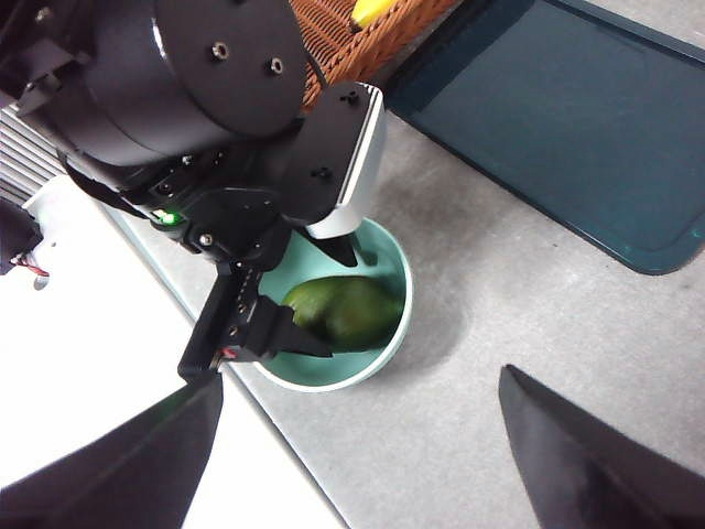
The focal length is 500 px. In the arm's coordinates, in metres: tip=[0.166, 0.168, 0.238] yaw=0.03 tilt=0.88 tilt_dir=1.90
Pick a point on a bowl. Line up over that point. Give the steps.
Bowl: at (321, 380)
Where the gripper would land: (474, 457)
Offset right in the picture ≈ -0.087 m
Offset up in the picture ≈ 0.043 m
Picture right, in the arm's axes = (cos(yaw), sin(yaw)) = (cos(0.03), sin(0.03)) = (1.000, 0.030)
Picture up, in the arm's axes = (-sin(yaw), cos(yaw)) = (-0.030, 1.000)
Move = offset right * picture right + offset up * picture up = -0.087 * (1.000, 0.030) + 0.043 * (-0.030, 1.000) = (-0.088, 0.040) m
Goal = tip + move = (0.166, 0.168) + (-0.088, 0.040) = (0.078, 0.208) m
Length of the move = sqrt((-0.088)^2 + 0.040^2) = 0.097 m
Lined up before the move (within 0.02 m)? 0.097 >= 0.02, so no
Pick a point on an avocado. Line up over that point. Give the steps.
Avocado: at (347, 310)
Where the gripper would land: (474, 457)
Offset right in the picture ≈ -0.064 m
Offset up in the picture ≈ 0.082 m
Picture right, in the arm's axes = (cos(yaw), sin(yaw)) = (cos(0.03), sin(0.03)) = (1.000, 0.030)
Picture up, in the arm's axes = (-sin(yaw), cos(yaw)) = (-0.030, 1.000)
Move = offset right * picture right + offset up * picture up = -0.064 * (1.000, 0.030) + 0.082 * (-0.030, 1.000) = (-0.066, 0.080) m
Goal = tip + move = (0.166, 0.168) + (-0.066, 0.080) = (0.100, 0.248) m
Length of the move = sqrt((-0.066)^2 + 0.080^2) = 0.104 m
Lined up before the move (within 0.02 m)? 0.104 >= 0.02, so no
